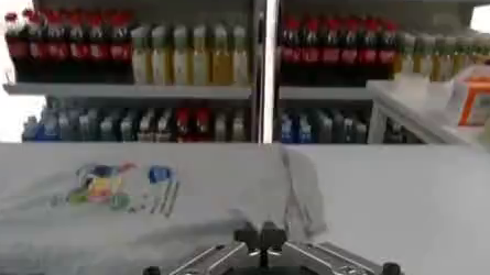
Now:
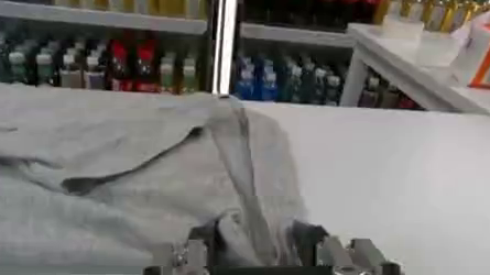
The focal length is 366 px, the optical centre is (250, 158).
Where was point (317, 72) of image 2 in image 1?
[346, 121]
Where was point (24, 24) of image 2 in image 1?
[111, 101]
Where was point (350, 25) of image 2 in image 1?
[368, 82]
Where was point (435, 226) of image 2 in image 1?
[400, 207]
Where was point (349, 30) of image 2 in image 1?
[368, 86]
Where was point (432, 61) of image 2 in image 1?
[433, 106]
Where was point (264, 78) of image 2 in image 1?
[301, 130]
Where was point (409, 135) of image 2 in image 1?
[396, 160]
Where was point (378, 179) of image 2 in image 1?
[369, 185]
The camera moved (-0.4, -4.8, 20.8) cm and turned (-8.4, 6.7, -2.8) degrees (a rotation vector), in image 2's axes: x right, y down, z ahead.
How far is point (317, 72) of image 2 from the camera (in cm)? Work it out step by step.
Same point in image 1: (346, 121)
Lens distortion: small
Corrected for the turn = (346, 121) rotated by (8.4, -6.7, 2.8) degrees = (306, 71)
Parallax in x = 306 - 317 = -11 px
Pixels from centre = 306 - 250 = 56 px
Depth = (focal length * move right - pixels from centre * move ahead) / parallax = (366 * (-0.4) - 56 * 20.8) / (-11) = (-146.4 - 1164.8) / (-11) = -1311.2 / (-11) = 119.2 cm
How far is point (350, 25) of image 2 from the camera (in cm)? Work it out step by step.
Same point in image 1: (368, 82)
Lens distortion: small
Corrected for the turn = (368, 82) rotated by (8.4, -6.7, 2.8) degrees = (331, 32)
Parallax in x = 331 - 350 = -19 px
Pixels from centre = 331 - 250 = 81 px
Depth = (focal length * move right - pixels from centre * move ahead) / parallax = (366 * (-0.4) - 81 * 20.8) / (-19) = (-146.4 - 1684.8) / (-19) = -1831.2 / (-19) = 96.4 cm
